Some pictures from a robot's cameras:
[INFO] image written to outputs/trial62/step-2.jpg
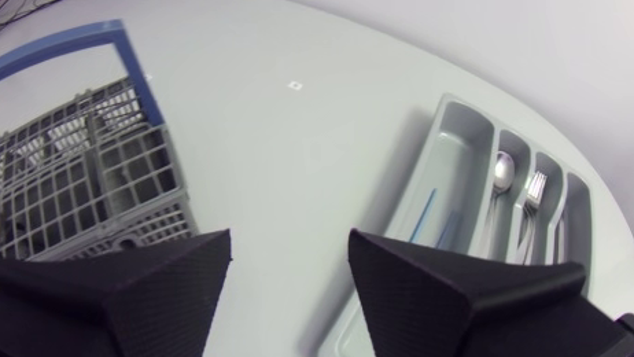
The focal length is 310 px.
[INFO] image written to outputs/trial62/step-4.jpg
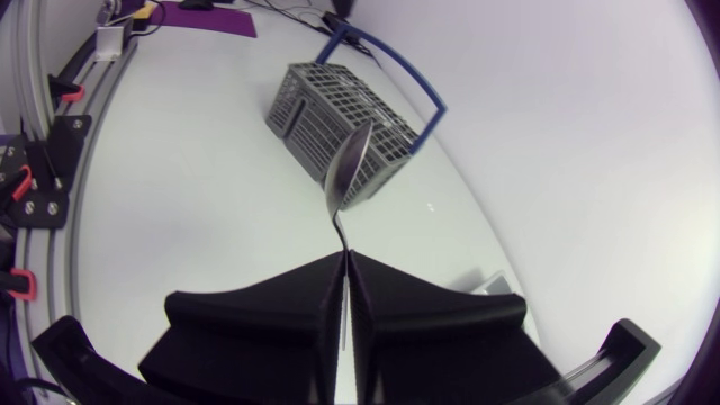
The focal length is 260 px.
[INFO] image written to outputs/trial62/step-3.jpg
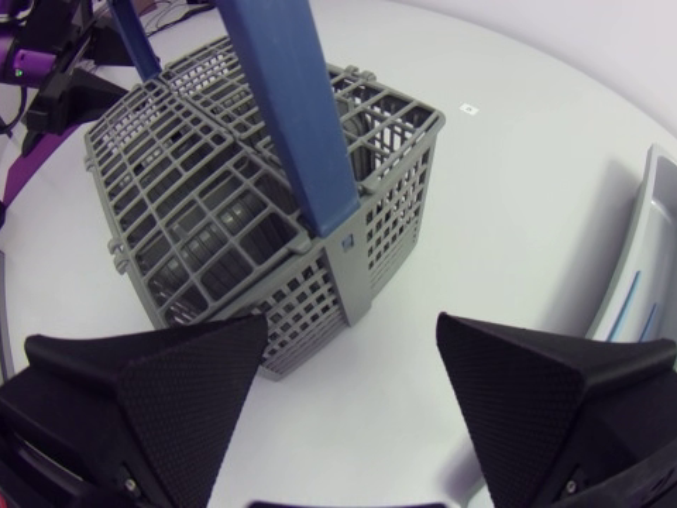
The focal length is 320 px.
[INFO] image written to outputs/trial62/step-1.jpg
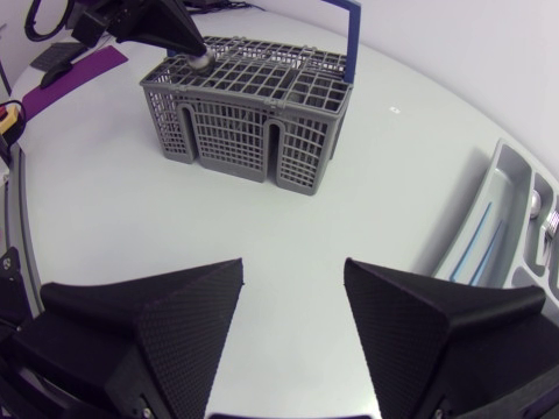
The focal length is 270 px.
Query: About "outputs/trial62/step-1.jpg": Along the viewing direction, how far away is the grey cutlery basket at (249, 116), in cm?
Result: 24.7 cm from the camera.
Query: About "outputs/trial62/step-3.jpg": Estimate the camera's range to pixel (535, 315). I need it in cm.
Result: 19.5 cm or so.
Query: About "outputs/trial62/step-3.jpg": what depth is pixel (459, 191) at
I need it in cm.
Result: About 25.4 cm from the camera.
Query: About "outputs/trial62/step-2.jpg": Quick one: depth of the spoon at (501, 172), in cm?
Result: Maybe 36.6 cm.
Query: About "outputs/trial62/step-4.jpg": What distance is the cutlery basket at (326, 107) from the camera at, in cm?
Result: About 33.4 cm from the camera.
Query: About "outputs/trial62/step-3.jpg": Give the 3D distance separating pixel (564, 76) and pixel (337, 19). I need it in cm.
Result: I get 40.6 cm.
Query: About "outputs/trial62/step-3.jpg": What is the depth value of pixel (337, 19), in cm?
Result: The depth is 47.5 cm.
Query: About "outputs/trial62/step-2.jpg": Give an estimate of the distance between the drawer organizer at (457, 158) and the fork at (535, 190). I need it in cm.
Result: I get 13.2 cm.
